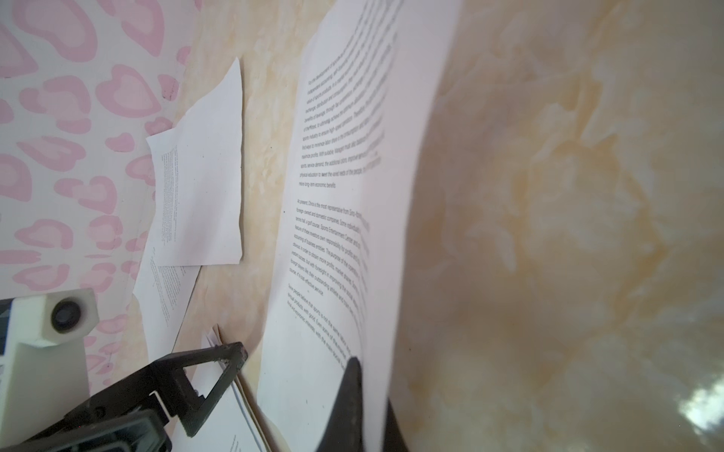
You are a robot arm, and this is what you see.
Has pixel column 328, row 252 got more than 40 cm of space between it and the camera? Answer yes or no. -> no
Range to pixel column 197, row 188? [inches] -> 13.3 in
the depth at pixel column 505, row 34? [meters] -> 0.120 m
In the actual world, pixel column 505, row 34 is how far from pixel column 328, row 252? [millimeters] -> 152 mm
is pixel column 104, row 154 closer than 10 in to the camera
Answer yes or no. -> no
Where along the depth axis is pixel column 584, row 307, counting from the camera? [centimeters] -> 9.8 cm
